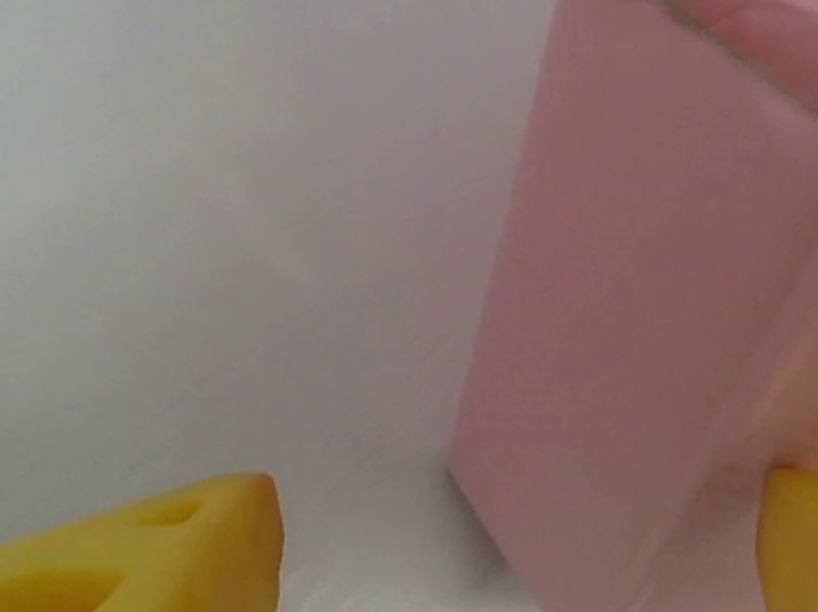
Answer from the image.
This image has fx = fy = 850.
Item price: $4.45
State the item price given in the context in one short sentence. The item price is $4.45.
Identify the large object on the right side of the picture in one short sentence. It is a pink box-like object with flat sides.
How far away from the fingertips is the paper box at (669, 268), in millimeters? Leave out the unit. 33
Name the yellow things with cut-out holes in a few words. Gripper fingers
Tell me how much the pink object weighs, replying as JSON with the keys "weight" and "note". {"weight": null, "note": "The photo can't show how much it weighs."}
